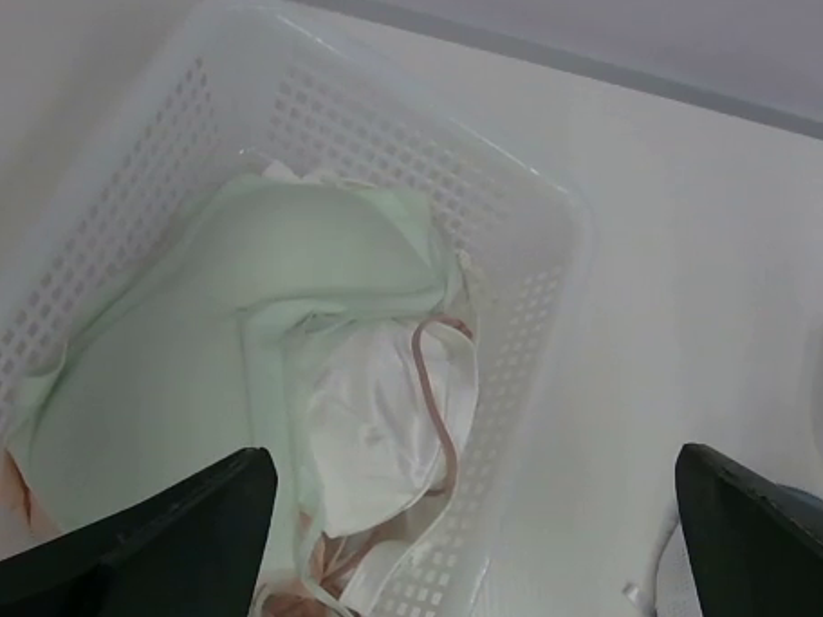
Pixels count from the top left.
the white basket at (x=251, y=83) less than 20 centimetres from the end effector fingertips
Answer: No.
